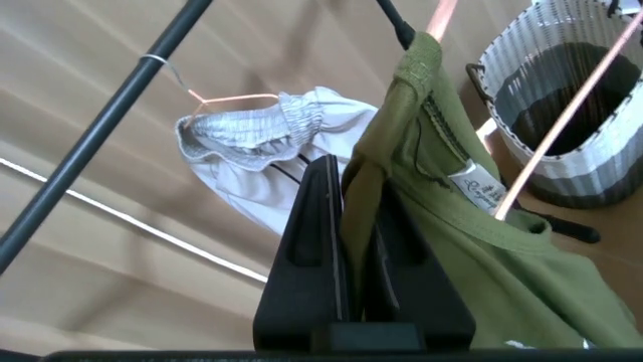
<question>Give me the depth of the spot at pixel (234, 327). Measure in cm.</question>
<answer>Roughly 86.5 cm from the viewpoint.</answer>
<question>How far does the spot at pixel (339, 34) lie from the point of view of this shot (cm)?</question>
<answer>Depth: 78.3 cm.</answer>
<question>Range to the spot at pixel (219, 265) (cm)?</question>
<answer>It's 75.9 cm away.</answer>
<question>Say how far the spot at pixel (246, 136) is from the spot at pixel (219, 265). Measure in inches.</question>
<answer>Looks like 14.9 in.</answer>
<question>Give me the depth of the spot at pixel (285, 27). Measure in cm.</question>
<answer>It's 72.3 cm away.</answer>
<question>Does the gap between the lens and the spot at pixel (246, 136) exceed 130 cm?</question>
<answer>No</answer>
